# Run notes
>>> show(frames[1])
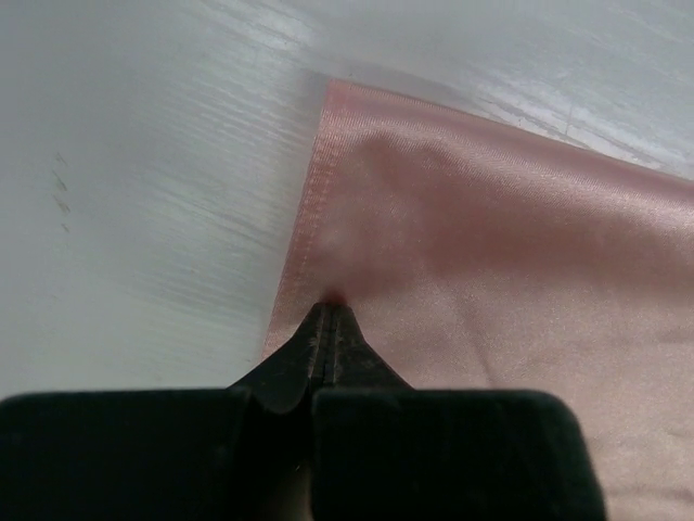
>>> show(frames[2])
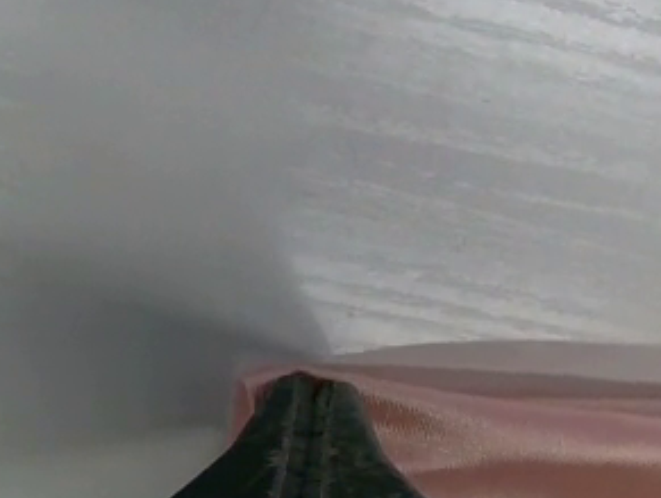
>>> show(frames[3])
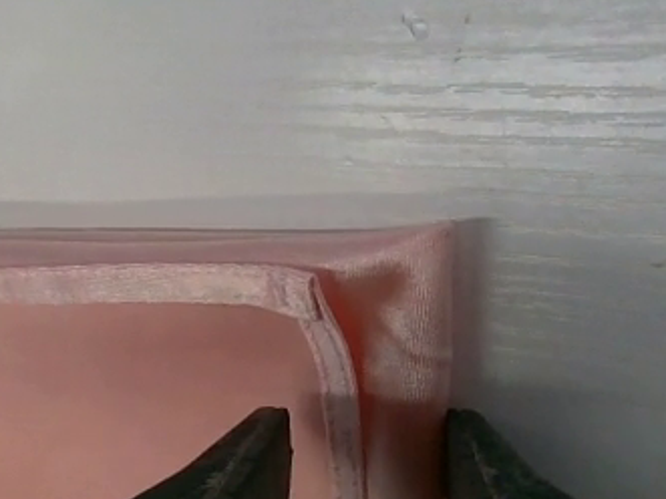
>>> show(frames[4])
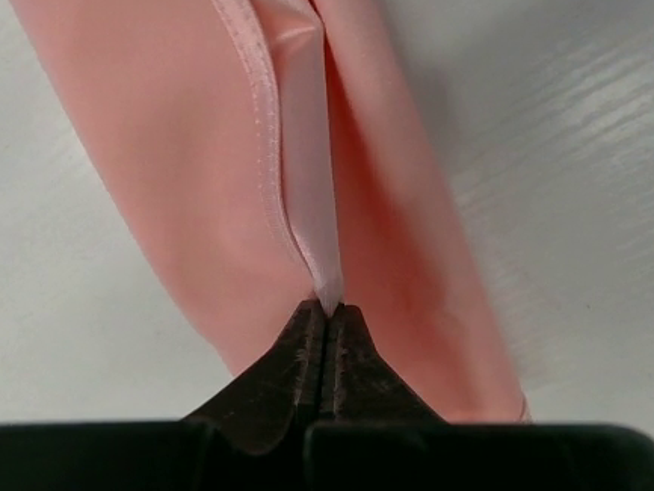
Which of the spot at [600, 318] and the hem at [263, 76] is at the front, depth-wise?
The hem at [263, 76].
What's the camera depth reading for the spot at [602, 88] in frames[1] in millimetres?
Roughly 118 mm.
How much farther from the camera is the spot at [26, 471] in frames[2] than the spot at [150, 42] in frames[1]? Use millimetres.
28 mm.
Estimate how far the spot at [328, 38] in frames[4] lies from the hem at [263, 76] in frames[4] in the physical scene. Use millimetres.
Roughly 20 mm.
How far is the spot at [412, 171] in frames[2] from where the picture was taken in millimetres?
Roughly 139 mm.
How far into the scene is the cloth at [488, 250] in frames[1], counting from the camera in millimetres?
Roughly 133 mm.
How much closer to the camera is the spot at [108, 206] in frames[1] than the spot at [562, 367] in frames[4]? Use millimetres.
60 mm.
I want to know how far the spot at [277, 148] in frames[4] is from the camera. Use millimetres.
Roughly 154 mm.
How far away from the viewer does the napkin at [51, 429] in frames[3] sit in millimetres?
Roughly 197 mm.
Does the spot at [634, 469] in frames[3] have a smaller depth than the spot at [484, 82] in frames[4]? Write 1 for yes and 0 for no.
1
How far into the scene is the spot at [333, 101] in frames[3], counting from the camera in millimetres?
Roughly 148 mm.
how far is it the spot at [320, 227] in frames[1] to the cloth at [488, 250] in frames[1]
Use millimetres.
Roughly 53 mm.
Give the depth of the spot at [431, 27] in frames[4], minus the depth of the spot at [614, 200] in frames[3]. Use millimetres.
34 mm.
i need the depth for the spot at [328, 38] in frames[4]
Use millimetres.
Roughly 154 mm.
